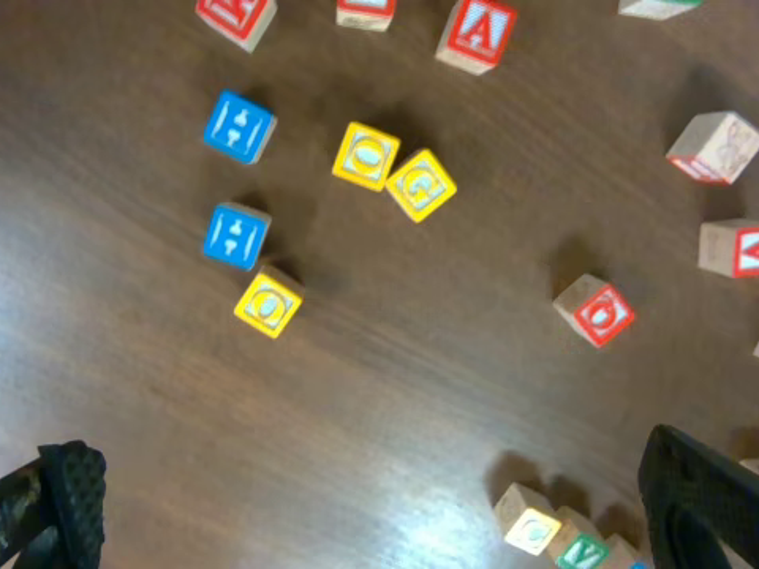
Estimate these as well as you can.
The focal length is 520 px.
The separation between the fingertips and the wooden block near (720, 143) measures 12.3 in.
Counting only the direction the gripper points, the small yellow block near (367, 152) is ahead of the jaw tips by 8.7 in.
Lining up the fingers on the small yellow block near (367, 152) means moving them 0.2 in right and 0.5 in up.
